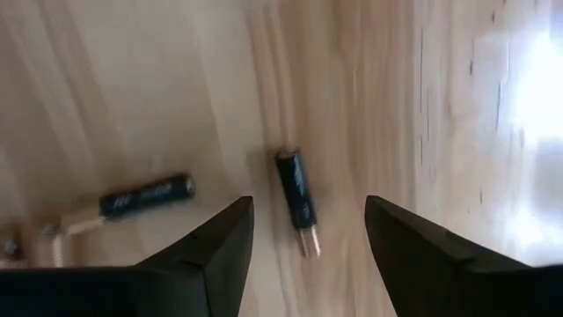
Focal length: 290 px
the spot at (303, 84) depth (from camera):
10.5 cm.
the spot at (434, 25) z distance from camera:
10.7 cm.
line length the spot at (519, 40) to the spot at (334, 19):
7.8 cm.
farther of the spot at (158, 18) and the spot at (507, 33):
The spot at (507, 33).
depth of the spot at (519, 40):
11.4 cm.
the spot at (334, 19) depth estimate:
10.1 cm.
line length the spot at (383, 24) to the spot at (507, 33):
5.3 cm.
